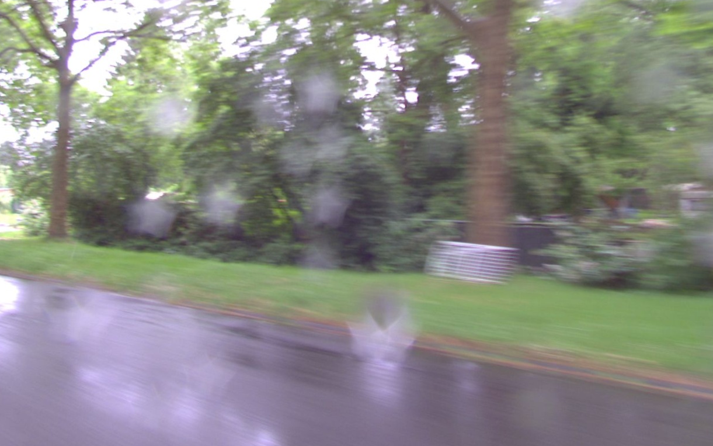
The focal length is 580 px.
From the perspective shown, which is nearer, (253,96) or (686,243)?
(686,243)

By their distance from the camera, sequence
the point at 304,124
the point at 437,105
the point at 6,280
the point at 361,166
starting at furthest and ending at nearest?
the point at 437,105
the point at 304,124
the point at 361,166
the point at 6,280

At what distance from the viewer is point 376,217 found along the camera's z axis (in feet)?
57.8

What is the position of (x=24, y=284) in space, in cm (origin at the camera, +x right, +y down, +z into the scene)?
(-672, 121, 1149)

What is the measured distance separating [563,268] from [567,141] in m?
8.16

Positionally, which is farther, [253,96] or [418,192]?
[253,96]

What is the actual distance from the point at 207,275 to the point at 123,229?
18.9 metres

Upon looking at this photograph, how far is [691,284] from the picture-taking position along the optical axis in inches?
468

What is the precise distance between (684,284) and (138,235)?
21.4 meters

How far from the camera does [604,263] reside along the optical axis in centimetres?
1403

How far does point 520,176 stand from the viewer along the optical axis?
22095 mm

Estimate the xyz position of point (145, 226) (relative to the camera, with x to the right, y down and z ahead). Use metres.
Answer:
(-9.40, 0.16, 25.46)

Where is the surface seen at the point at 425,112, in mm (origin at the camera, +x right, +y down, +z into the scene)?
(2181, -3443, 18660)

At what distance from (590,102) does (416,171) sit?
1524 centimetres

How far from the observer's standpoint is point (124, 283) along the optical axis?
9.16 m

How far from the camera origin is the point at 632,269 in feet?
45.2

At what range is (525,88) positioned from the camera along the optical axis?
98.5ft

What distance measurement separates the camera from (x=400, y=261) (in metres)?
16.2

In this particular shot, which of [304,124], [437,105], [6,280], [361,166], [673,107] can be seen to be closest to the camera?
[6,280]

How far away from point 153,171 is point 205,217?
3.50 metres

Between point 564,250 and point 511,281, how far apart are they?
23.4ft

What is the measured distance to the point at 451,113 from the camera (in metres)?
20.3

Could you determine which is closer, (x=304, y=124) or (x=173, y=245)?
(x=304, y=124)
